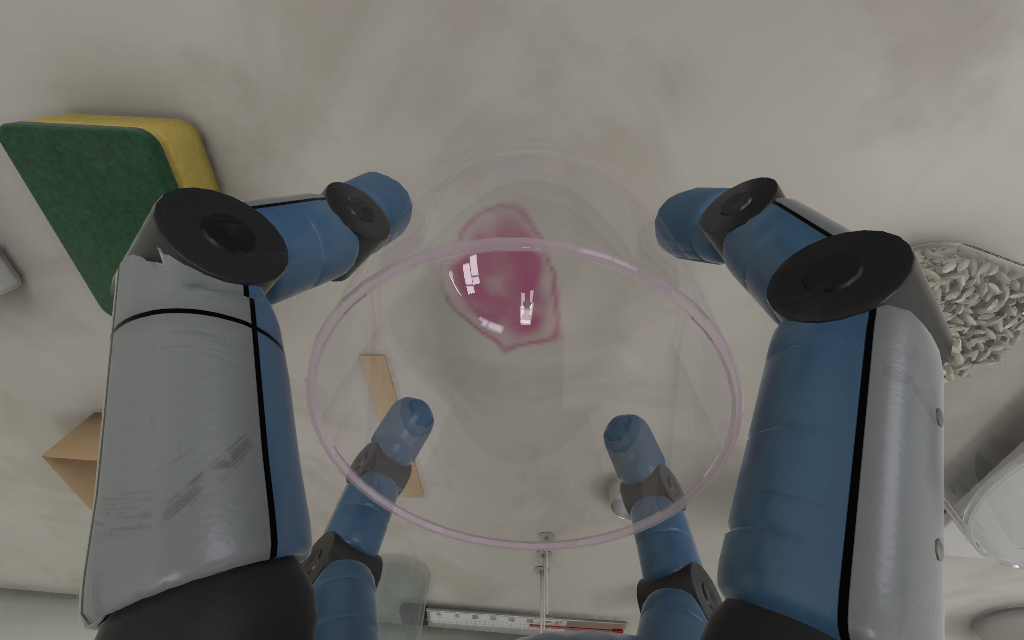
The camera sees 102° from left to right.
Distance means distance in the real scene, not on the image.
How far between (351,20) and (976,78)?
25.0 centimetres

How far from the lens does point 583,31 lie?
0.537 ft

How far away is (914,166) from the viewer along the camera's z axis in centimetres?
18.3

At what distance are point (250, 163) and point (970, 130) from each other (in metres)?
0.320

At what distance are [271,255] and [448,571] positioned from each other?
1.432 feet

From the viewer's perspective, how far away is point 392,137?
0.624 feet

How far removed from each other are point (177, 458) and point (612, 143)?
18.8cm

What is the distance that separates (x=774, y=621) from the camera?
39 millimetres

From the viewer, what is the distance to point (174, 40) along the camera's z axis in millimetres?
174

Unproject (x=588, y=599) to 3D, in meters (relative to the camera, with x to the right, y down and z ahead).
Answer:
(0.079, 0.288, 0.428)

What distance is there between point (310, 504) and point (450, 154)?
328 mm

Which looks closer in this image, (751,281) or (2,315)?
(751,281)

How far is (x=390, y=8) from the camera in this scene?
0.537ft

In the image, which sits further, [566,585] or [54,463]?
[566,585]

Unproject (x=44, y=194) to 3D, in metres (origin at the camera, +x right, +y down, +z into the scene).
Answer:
(-0.205, -0.055, 0.182)

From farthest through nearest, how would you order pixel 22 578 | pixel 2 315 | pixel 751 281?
pixel 22 578
pixel 2 315
pixel 751 281

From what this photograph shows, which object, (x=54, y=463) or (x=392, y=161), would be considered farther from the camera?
(x=54, y=463)

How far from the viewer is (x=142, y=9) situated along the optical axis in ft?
0.555

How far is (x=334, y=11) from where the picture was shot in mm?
165

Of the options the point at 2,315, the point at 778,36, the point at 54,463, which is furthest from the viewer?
the point at 54,463

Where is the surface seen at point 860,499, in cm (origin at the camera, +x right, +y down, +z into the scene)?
(3.4, 1.8, 4.1)

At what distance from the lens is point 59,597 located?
50.6 centimetres

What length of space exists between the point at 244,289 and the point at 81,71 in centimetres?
22.3
